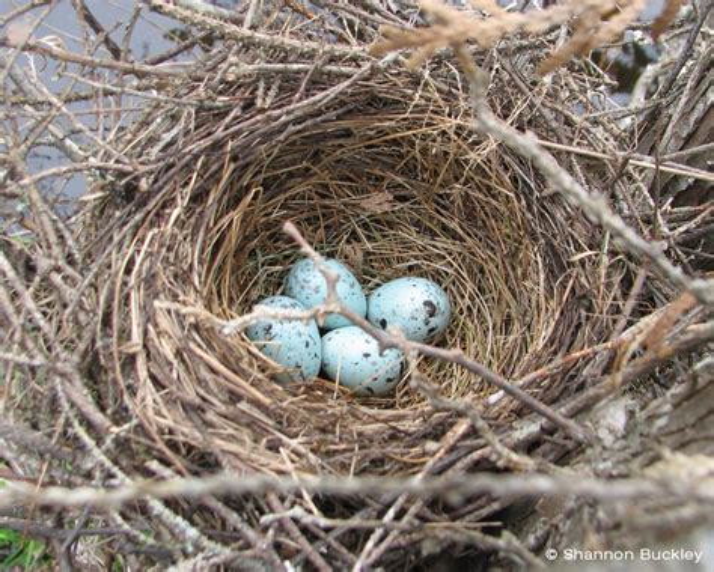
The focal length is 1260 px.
> closest to cam between the surface at (189, 425) and the egg at (288, 340)?
The surface at (189, 425).
> From this vantage point, how far off is the surface at (166, 151)? A rough figure will do. Spell it out.
Twelve inches.
> At what distance from the camera does the surface at (113, 349) appear? A rough figure will do. Spell it out.
Eleven inches.
> What is the depth value of the surface at (286, 179)? A rough figure will do. Spell it out.
Fourteen inches.
> Distance between the surface at (286, 179) and the egg at (288, 340) please
A rough figure will do. Spell it out.
Two inches.
> What's the 3D distance the surface at (113, 349) to the surface at (189, 425)? A rough figure will do. Spell it out.
One inch.
